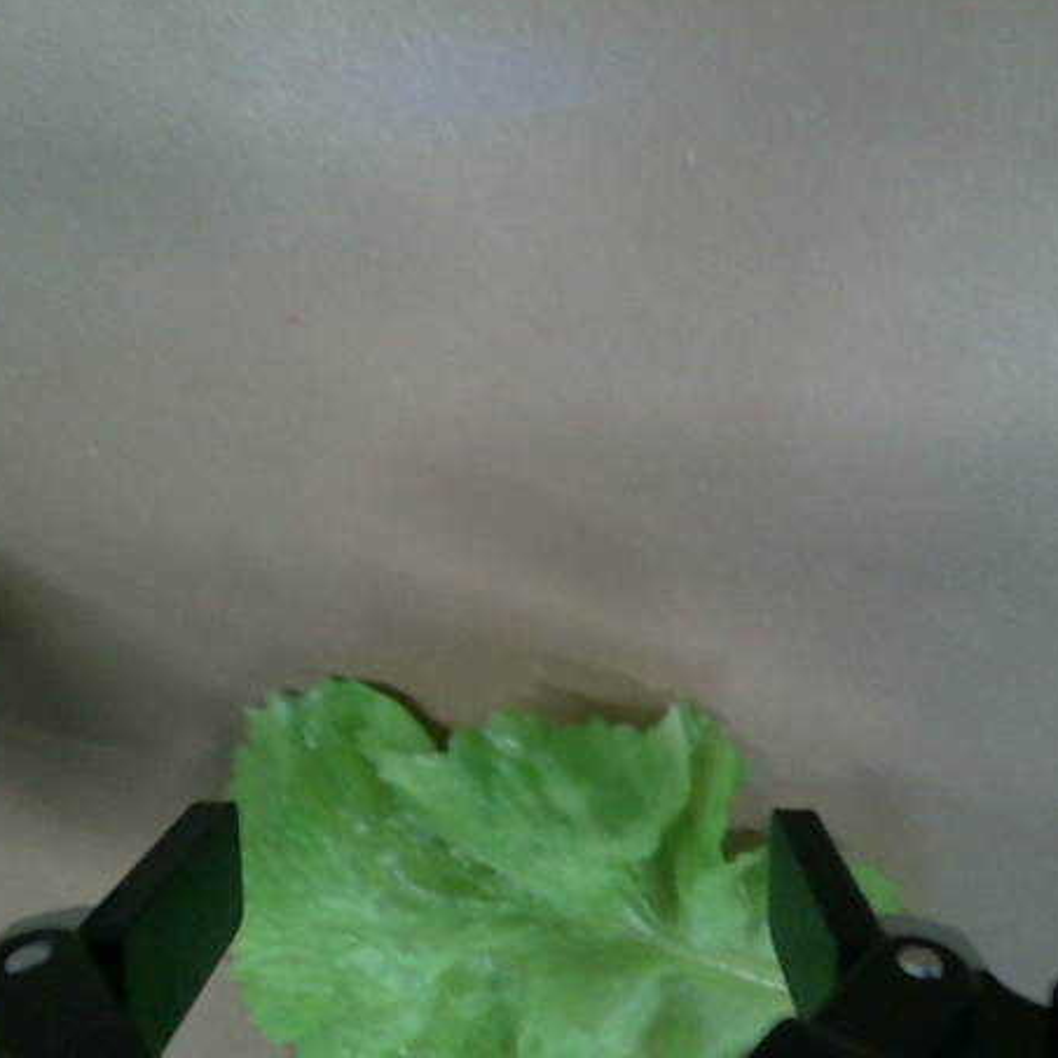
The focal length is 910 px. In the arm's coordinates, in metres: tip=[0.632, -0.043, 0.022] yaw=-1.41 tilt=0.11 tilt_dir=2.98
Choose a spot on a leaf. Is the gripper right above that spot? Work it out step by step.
Leaf: at (520, 907)
Where the gripper would land: (512, 829)
Offset right in the picture ≈ 0.000 m
Offset up in the picture ≈ -0.027 m
Picture right, in the arm's axes = (cos(yaw), sin(yaw)) = (cos(-1.41), sin(-1.41)) = (0.160, -0.987)
Picture up, in the arm's axes = (-sin(yaw), cos(yaw)) = (0.987, 0.160)
Move = offset right × picture right + offset up × picture up = 0.000 × (0.160, -0.987) + (-0.027) × (0.987, 0.160) = (-0.027, -0.004) m
New position = tip + move = (0.632, -0.043) + (-0.027, -0.004) = (0.605, -0.047) m
Distance to move = √((-0.027)² + (-0.004)²) = 0.027 m
Lined up (within 0.02 m)? 0.027 ≥ 0.02, so no
